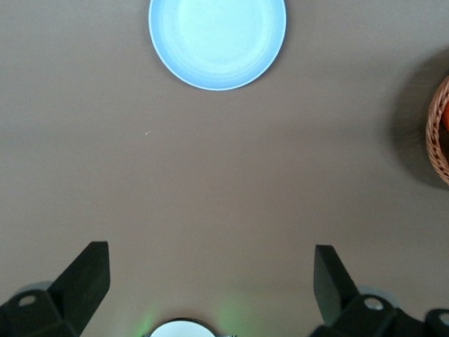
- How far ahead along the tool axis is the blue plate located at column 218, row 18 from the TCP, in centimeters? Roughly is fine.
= 38
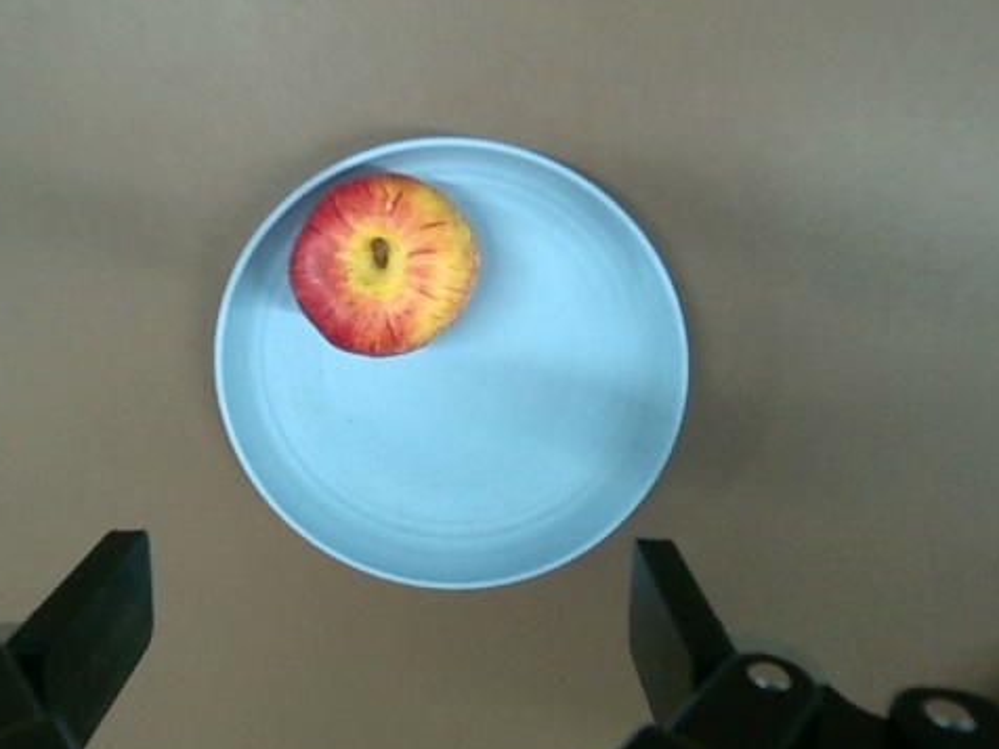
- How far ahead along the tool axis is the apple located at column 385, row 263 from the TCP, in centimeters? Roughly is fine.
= 15
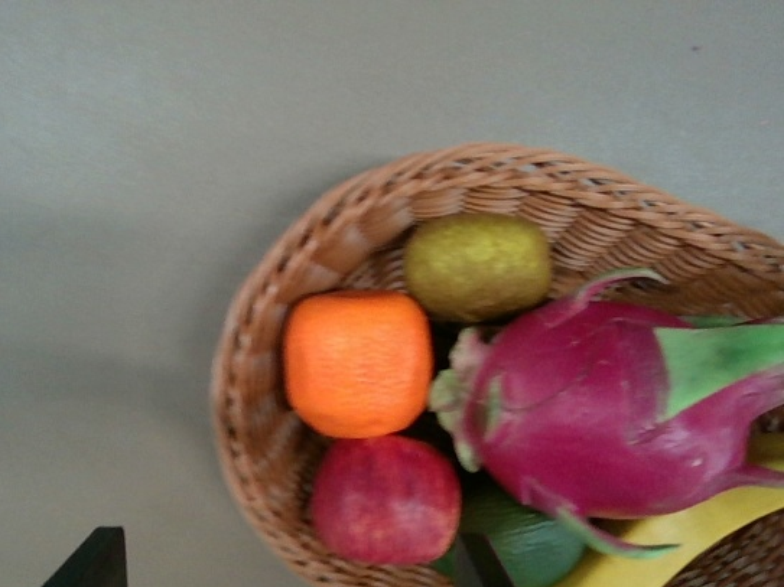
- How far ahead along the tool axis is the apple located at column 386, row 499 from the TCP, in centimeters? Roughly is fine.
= 9
